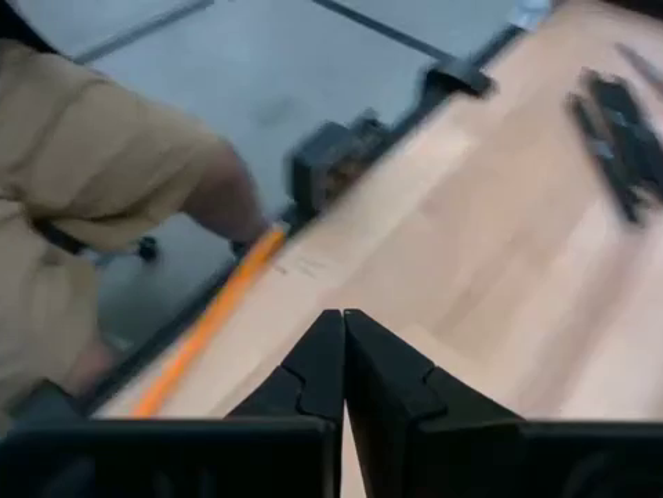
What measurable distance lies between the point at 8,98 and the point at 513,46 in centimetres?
68.5

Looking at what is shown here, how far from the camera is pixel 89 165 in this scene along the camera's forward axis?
2.119ft

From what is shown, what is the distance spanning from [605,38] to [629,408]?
1.247 feet

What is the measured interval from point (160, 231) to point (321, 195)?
3.658 feet

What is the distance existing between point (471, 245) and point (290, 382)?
0.264 m

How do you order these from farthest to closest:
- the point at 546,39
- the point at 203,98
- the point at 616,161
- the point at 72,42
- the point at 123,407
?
the point at 72,42 > the point at 203,98 > the point at 546,39 > the point at 616,161 > the point at 123,407

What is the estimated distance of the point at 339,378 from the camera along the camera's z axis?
0.231 feet

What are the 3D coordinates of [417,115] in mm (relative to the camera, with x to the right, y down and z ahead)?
(72, -113, 386)

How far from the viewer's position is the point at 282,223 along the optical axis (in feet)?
1.018

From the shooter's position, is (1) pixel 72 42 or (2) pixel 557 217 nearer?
(2) pixel 557 217

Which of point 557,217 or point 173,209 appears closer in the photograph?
point 557,217

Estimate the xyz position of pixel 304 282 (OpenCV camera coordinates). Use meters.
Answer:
(-0.018, 0.022, 0.287)

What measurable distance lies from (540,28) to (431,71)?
0.147 meters

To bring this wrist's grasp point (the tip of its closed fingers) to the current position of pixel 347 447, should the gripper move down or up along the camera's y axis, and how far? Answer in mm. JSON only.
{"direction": "down", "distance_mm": 84}

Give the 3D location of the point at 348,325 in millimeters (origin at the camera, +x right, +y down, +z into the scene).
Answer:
(3, 16, 93)

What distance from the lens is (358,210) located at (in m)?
0.322

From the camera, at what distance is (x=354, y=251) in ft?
0.995

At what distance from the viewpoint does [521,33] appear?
1.522ft

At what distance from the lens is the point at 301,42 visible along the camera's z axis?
1809 mm

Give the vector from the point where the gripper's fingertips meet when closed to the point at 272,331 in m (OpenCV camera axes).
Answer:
(-0.037, 0.030, 0.158)

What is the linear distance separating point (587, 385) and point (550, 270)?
0.248 feet

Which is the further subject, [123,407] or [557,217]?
[557,217]

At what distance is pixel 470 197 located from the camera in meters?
0.337

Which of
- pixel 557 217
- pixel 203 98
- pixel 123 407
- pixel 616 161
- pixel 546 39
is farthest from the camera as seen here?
pixel 203 98

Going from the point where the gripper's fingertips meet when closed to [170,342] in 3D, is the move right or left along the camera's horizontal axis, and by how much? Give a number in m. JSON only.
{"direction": "left", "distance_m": 0.097}

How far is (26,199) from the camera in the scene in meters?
0.616

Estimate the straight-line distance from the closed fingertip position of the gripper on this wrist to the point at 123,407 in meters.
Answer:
0.184
